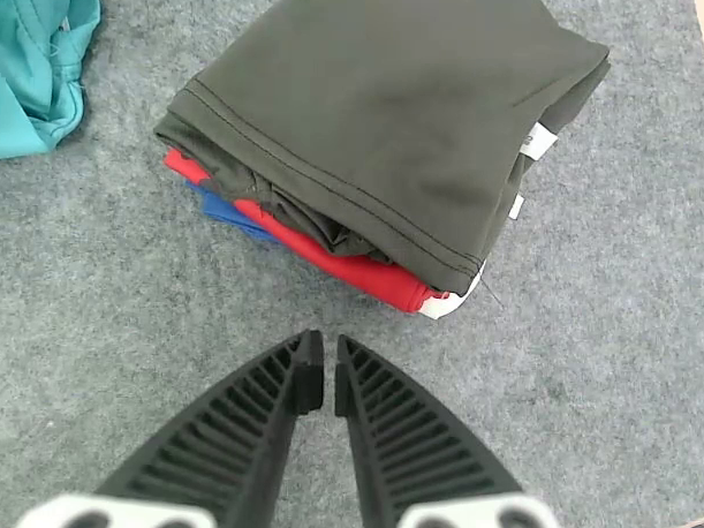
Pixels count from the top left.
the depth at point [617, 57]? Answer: 36.5 cm
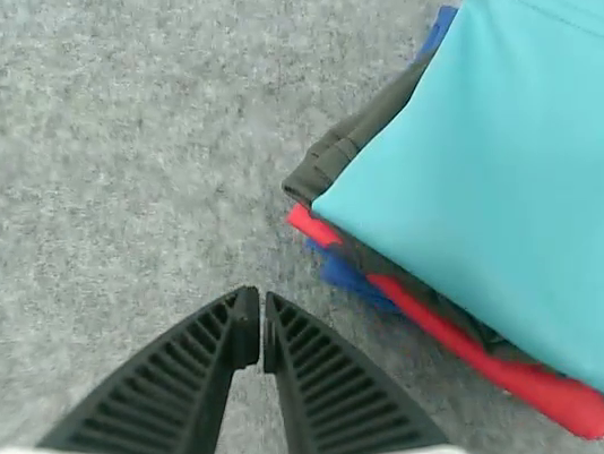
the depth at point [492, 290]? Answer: 17.6 cm
